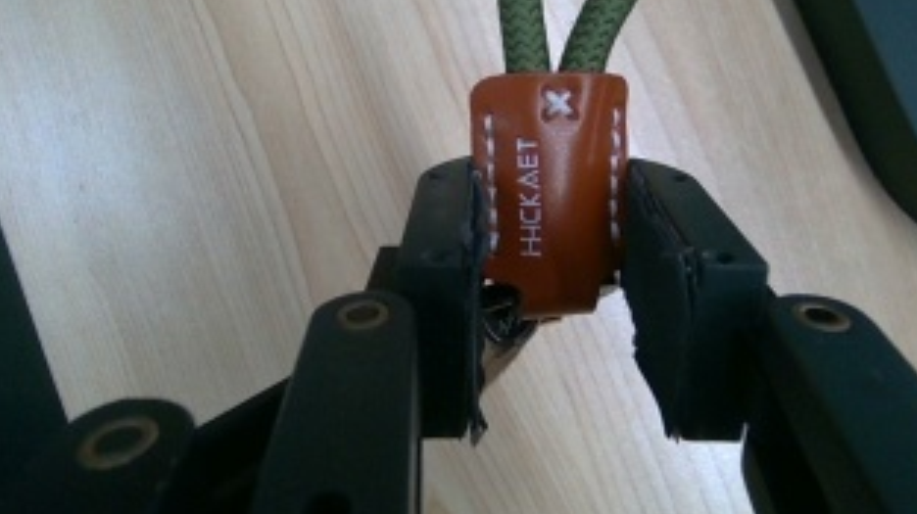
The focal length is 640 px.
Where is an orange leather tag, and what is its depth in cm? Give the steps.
Location: (548, 139)
Endpoints: (548, 74), (548, 315)
Apparent size = 315 - 74 = 241 px
Real size: about 3.6 cm
Distance = focal length * real size / apparent size = 640 * 3.6 / 241 = 9.6 cm
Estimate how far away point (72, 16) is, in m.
0.218
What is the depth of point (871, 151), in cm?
22.3
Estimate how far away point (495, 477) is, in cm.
21.3
